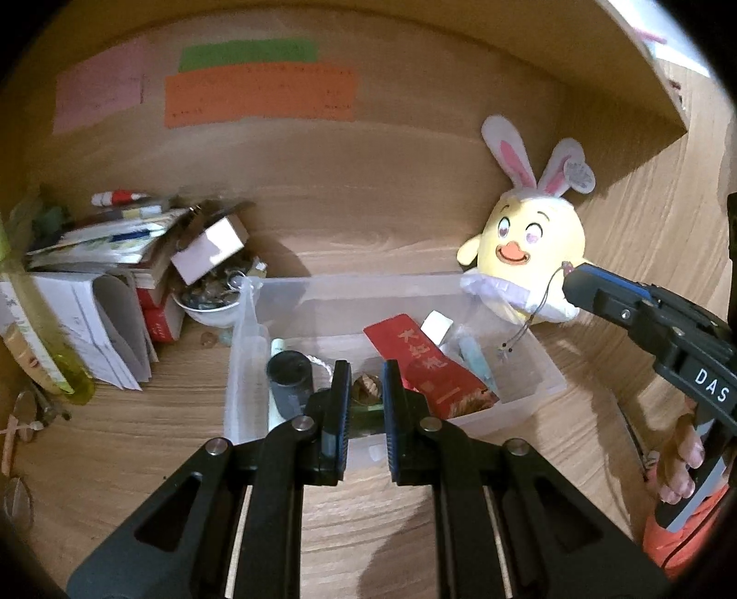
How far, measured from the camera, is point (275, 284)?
0.25 meters

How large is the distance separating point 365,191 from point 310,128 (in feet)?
0.34

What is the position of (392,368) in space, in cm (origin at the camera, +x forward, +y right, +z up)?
(10.8, 1.0, -2.7)

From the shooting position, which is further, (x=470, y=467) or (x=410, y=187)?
(x=410, y=187)

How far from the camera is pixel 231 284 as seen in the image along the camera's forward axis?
257mm

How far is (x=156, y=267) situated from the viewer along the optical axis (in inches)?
8.05

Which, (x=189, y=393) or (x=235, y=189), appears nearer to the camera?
(x=189, y=393)

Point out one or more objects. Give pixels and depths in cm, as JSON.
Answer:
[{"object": "dark cylinder", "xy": [288, 376], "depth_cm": 14.2}, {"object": "red packet", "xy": [428, 363], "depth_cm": 25.0}]

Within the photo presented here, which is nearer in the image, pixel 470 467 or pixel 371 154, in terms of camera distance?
pixel 470 467

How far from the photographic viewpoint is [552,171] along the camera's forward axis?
0.981 feet

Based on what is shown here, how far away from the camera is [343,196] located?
1.057 feet

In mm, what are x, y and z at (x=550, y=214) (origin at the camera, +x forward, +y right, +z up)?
(277, 218, 99)

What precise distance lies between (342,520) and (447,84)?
442 millimetres

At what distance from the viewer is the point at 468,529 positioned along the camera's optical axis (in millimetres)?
40

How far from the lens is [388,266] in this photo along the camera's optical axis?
40.2cm

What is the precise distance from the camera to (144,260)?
183 millimetres

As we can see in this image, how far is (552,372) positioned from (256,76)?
39.9 cm

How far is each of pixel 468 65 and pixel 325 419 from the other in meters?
0.38
